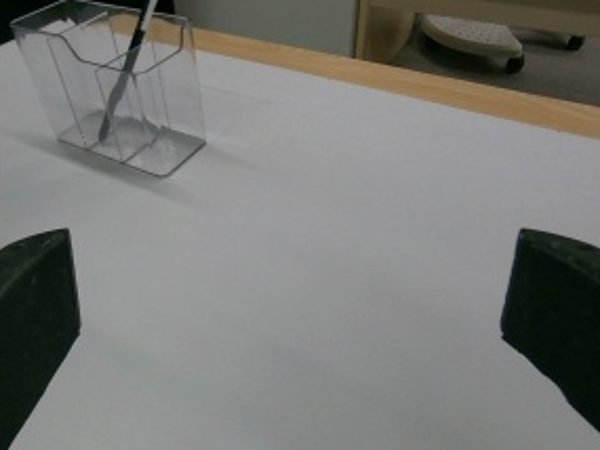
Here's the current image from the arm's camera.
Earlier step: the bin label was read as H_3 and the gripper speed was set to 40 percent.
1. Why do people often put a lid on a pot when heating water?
A lid keeps heat and steam in, so the water boils sooner.
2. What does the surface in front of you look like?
A white tabletop with a wooden edge
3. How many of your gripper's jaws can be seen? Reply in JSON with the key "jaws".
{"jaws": 2}
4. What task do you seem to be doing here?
I seem to be putting something into the clear holder or taking something out of it, with my jaws open and empty for now.
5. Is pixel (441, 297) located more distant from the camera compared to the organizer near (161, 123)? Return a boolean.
false
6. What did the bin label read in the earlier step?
The bin label read H_3.
